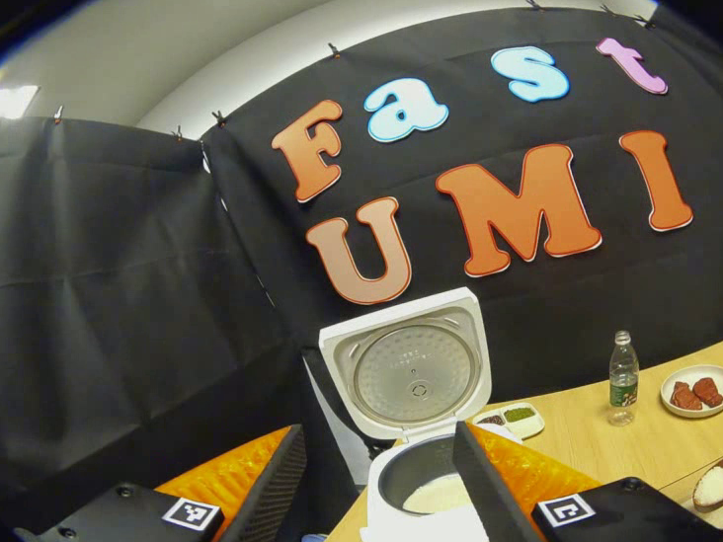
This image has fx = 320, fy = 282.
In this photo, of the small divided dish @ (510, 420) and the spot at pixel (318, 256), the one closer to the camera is the small divided dish @ (510, 420).
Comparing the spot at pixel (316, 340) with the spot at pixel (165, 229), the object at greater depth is the spot at pixel (316, 340).
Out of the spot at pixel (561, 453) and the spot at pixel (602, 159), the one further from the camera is the spot at pixel (602, 159).
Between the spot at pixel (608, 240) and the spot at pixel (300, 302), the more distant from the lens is the spot at pixel (300, 302).
